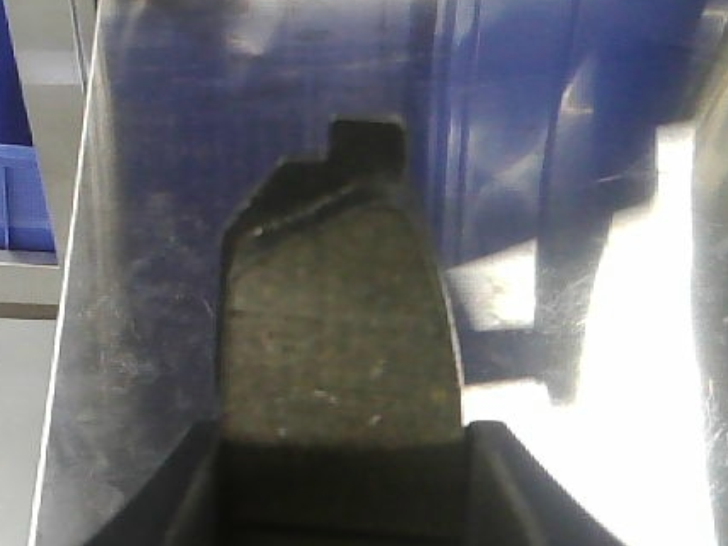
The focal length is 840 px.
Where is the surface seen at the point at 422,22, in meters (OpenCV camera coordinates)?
(0.039, -0.169, 0.566)

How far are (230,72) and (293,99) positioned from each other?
0.04 metres

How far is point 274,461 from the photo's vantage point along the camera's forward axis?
106 mm

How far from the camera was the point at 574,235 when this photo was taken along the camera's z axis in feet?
1.48

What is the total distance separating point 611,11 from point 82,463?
0.48 m

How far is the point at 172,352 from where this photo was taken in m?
0.35

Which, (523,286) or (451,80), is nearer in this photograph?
(523,286)

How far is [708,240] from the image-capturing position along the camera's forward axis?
45.6cm

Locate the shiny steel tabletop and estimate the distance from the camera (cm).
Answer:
[592, 405], 37.1 cm

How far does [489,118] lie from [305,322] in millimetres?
424

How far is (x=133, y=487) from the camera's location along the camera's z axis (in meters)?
0.31

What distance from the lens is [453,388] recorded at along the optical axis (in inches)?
4.24

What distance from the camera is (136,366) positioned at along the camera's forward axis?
34.9cm

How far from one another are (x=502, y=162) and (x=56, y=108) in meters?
0.38

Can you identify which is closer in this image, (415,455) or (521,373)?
(415,455)

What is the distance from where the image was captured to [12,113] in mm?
899

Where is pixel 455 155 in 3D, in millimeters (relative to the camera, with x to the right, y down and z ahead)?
(52, -67, 481)

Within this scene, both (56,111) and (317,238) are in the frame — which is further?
(56,111)
